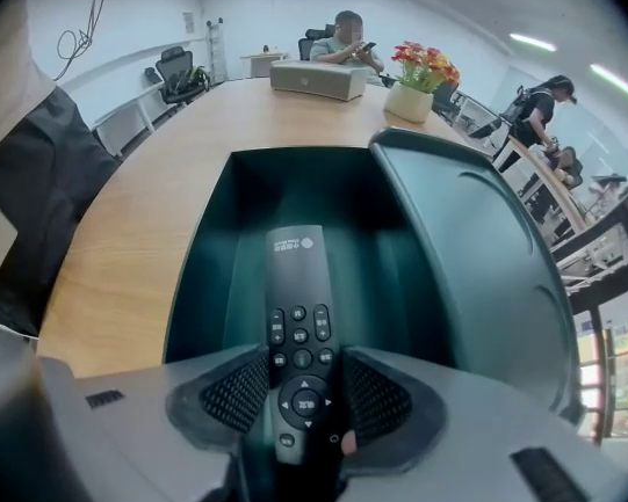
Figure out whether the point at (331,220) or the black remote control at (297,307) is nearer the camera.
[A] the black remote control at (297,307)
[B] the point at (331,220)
[A] the black remote control at (297,307)
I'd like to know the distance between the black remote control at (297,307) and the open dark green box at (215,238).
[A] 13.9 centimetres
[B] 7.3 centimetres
[B] 7.3 centimetres
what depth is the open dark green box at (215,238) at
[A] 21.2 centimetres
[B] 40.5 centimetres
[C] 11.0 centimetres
[C] 11.0 centimetres
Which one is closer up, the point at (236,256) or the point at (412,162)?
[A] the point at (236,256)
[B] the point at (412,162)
[B] the point at (412,162)
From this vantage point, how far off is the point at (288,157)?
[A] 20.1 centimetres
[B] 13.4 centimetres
[B] 13.4 centimetres
